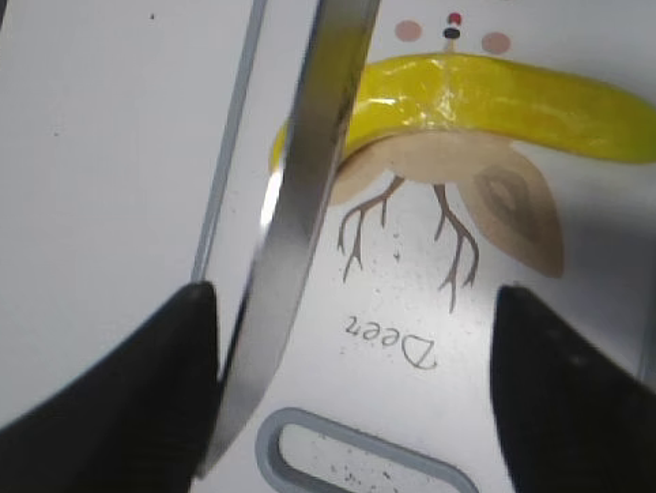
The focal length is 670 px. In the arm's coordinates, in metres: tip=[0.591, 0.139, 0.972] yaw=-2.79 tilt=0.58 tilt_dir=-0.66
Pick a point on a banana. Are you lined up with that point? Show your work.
Banana: pixel (570, 112)
Going straight down, the gripper lands at: (486, 286)
Offset right in the picture ≈ 0.036 m
Offset up in the picture ≈ 0.073 m
Picture right, in the arm's axes = (cos(yaw), sin(yaw)) = (cos(-2.79), sin(-2.79)) = (-0.939, -0.344)
Picture up, in the arm's axes = (-sin(yaw), cos(yaw)) = (0.344, -0.939)
Move = offset right × picture right + offset up × picture up = 0.036 × (-0.939, -0.344) + 0.073 × (0.344, -0.939) = (-0.009, -0.081) m
New position = tip + move = (0.591, 0.139) + (-0.009, -0.081) = (0.582, 0.058) m
Distance to move = √((-0.009)² + (-0.081)²) = 0.081 m
Lined up (within 0.02 m)? 0.081 ≥ 0.02, so no
